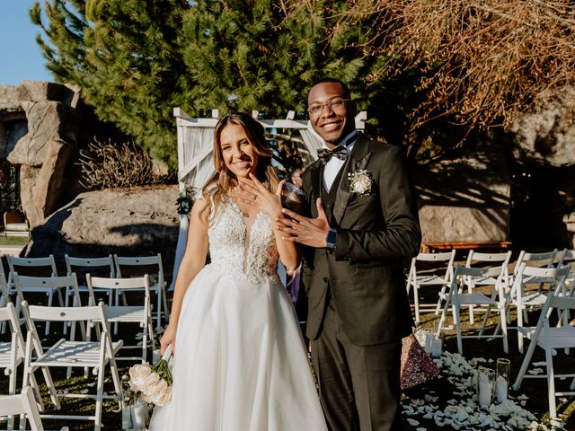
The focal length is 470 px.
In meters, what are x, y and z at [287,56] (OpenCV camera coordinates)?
(0.01, -2.70, 7.93)

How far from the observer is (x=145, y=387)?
238cm

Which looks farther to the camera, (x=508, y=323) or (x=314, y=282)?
(x=508, y=323)

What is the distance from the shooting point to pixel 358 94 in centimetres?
850

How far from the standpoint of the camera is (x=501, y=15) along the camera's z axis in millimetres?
5879

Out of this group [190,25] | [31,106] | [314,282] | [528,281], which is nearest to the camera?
[314,282]

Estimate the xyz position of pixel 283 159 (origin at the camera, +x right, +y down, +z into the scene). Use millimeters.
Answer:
(-96, -1328, 11078)

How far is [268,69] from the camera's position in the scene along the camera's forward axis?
8.21 m

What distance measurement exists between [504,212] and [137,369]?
12.4 metres

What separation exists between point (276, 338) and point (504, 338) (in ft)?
12.9

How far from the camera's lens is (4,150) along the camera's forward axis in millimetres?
16188

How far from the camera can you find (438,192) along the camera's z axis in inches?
509

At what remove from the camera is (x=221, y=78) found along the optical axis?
8180 millimetres

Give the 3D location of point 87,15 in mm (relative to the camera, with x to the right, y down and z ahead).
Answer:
(-3752, -3752, 8789)

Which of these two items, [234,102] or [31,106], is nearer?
[234,102]

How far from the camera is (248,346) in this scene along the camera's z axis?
7.45 feet

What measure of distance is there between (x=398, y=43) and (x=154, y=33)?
4.34m

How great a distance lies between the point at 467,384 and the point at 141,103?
7647 mm

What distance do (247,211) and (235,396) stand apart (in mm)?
924

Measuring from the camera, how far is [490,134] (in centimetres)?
1276

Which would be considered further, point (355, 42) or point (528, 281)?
point (355, 42)

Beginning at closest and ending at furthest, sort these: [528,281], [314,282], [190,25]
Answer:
[314,282] < [528,281] < [190,25]

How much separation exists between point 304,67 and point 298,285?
612 cm
